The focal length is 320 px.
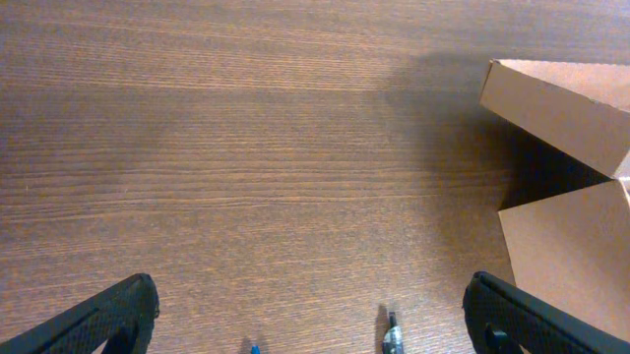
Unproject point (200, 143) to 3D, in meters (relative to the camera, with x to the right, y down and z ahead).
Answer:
(-0.093, -0.028, 0.256)

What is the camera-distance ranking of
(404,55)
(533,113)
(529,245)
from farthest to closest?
(404,55) > (529,245) > (533,113)

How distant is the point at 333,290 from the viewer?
9.43 inches

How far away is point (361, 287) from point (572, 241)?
0.15 m

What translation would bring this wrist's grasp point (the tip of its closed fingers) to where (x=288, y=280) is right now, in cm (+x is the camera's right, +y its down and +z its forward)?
(-1.9, 4.2, 14.1)

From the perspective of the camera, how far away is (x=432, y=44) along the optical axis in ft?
1.10

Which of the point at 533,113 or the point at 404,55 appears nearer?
the point at 533,113

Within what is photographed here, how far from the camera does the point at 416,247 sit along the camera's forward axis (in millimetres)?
262

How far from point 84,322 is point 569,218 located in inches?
10.93

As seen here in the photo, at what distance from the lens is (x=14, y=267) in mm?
208

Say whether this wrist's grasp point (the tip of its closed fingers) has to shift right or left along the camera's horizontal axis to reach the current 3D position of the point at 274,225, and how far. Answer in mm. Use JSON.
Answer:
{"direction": "left", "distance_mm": 31}

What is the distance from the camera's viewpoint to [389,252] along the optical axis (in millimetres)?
256

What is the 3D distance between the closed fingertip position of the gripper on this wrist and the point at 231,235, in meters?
0.16

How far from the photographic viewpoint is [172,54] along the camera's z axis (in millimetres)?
276

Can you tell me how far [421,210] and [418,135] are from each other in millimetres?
72

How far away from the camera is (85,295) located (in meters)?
0.21

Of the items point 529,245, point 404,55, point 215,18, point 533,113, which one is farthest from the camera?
point 404,55

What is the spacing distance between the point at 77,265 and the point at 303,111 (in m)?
0.20

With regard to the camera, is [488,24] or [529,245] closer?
[529,245]

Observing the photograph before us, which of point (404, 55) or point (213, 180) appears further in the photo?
point (404, 55)

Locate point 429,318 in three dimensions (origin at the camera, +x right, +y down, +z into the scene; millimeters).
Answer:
(88, 109, 246)

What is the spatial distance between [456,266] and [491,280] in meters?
0.20

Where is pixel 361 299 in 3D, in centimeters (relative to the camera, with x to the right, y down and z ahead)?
(3.5, 9.2, 24.1)

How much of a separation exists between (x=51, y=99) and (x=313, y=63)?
8.48 inches

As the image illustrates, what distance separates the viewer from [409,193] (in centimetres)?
27.6

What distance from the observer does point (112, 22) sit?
27.6cm

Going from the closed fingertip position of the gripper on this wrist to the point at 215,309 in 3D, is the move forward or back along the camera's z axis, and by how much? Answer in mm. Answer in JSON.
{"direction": "forward", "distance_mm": 126}
